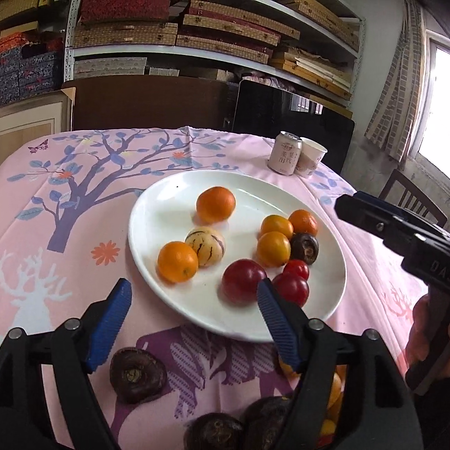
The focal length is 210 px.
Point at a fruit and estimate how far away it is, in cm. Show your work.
Pixel: (215, 204)
Edge pixels: (196, 211), (235, 198)
Apparent size = √((235 - 196)² + (211 - 198)²) = 41 px
Real size ≈ 4.9 cm
Depth = focal length × real size / apparent size = 210 × 4.9 / 41 = 25.1 cm
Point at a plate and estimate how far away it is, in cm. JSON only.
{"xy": [162, 194], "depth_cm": 26.5}
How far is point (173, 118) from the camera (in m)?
1.027
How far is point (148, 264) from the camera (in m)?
0.187
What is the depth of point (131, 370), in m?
0.119
